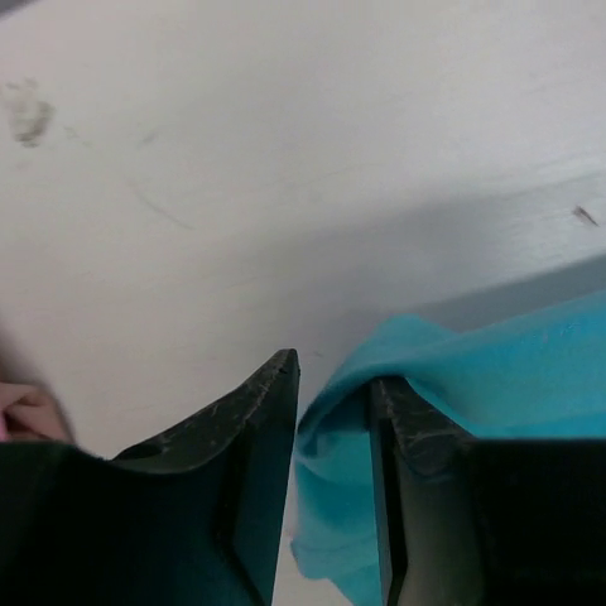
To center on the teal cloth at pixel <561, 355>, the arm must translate right.
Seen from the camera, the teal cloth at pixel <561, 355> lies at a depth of 168 millimetres.
